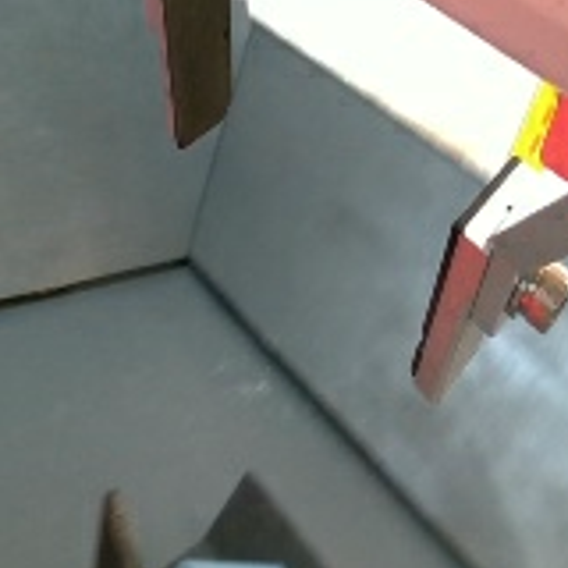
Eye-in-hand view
**Question:** Please compare point [537, 505] and point [23, 495] and say which is nearer to the camera.
**Answer:** point [23, 495]

**Question:** Compared with point [342, 527], is point [83, 292] farther from the camera? Return a boolean.
**Answer:** true

**Question:** Which object has the greater depth, point [1, 228] or point [498, 97]?
**Answer:** point [498, 97]

**Question:** What distance separates point [544, 413] from the camera? Round it.
**Answer:** 39 cm

**Question:** What's the distance between point [537, 505] and point [1, 228]? Round it.
**Answer:** 41 cm

**Question:** How far would I have to move to get from point [23, 495] to point [342, 527] in a straight line? Round it.
**Answer:** 20 cm

